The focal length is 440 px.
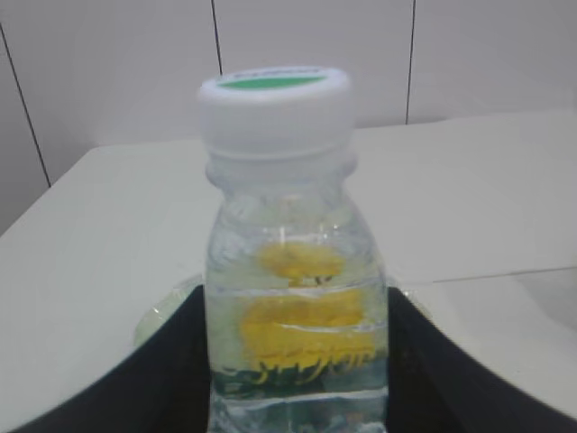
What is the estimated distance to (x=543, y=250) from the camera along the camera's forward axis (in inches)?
19.43

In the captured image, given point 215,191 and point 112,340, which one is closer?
point 112,340

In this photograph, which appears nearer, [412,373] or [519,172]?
[412,373]

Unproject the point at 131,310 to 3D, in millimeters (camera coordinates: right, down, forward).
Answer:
(-157, 108, 442)

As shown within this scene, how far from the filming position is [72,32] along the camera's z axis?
84.8cm

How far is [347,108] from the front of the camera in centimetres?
97.3

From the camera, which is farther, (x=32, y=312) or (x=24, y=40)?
(x=24, y=40)

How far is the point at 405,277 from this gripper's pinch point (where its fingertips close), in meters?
0.366

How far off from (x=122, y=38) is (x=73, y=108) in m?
0.180

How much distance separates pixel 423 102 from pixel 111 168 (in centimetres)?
66.5

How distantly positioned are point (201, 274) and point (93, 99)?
1.931 feet

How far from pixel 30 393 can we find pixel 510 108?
1.029m

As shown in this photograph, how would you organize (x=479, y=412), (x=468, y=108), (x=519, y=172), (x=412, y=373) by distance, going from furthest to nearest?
(x=468, y=108) → (x=519, y=172) → (x=412, y=373) → (x=479, y=412)

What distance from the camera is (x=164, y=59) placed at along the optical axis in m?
0.884

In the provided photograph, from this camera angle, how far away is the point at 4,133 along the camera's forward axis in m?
0.920

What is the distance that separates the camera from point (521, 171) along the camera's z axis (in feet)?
2.279

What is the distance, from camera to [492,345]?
0.370m

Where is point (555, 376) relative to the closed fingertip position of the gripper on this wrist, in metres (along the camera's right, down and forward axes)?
(0.198, 0.099, 0.215)

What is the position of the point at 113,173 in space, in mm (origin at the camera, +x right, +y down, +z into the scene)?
(-318, -52, 804)

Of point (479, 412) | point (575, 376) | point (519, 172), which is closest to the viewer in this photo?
point (479, 412)

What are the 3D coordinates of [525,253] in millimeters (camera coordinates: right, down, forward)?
(257, 56, 488)

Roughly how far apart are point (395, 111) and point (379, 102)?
0.044 metres

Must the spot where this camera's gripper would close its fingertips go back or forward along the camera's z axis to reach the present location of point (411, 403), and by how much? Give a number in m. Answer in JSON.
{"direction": "back", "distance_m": 0.031}

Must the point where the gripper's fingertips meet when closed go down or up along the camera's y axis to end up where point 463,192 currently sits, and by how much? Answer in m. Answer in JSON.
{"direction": "up", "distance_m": 0.046}

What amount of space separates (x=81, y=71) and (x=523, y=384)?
891 mm

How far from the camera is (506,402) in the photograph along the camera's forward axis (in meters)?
0.068

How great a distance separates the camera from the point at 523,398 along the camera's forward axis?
71mm
